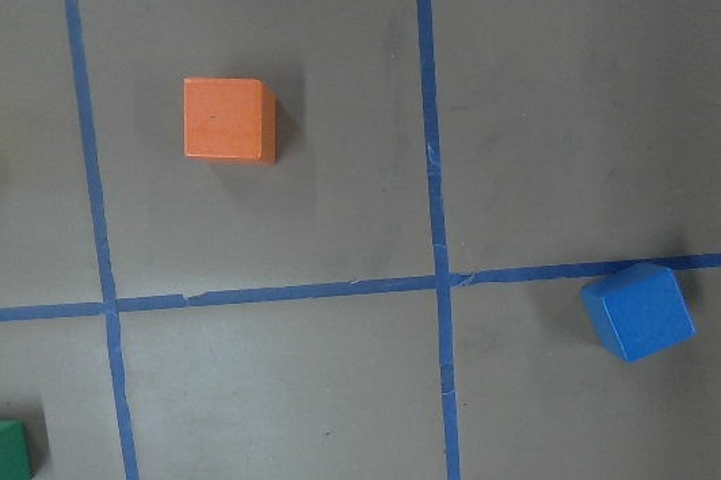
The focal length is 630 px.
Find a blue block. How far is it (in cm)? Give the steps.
Pixel: (639, 312)
Opposite edges: (621, 272), (655, 352)
Size in pixels = sqrt((655 - 621)**2 + (352 - 272)**2) = 87 px
Actual size ~ 6.0 cm
Depth = focal length * actual size / size in pixels = 630 * 6.0 / 87 = 43.4 cm
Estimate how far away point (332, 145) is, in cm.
44.5
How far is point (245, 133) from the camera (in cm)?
39.7
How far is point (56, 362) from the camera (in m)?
0.471
